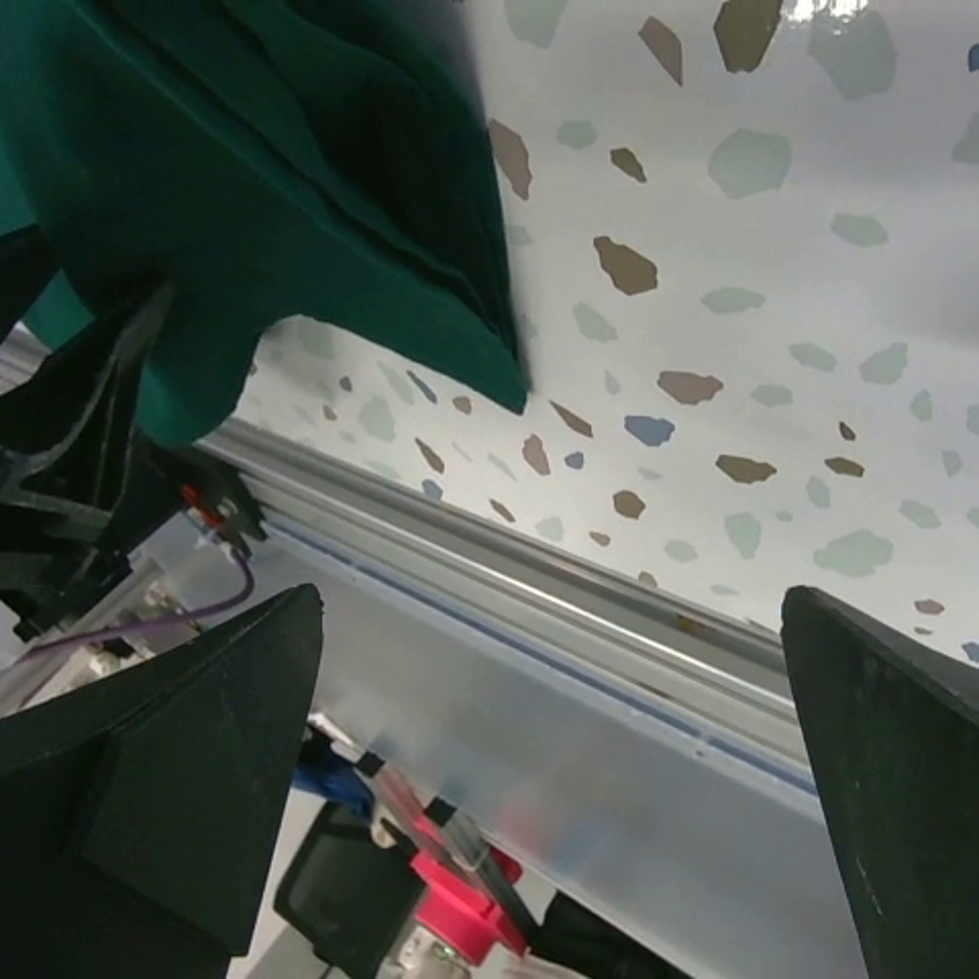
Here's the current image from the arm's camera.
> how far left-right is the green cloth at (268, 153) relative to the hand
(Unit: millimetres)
Left: 71mm.
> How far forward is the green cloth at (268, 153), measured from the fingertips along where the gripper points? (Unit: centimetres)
About 11.0cm.
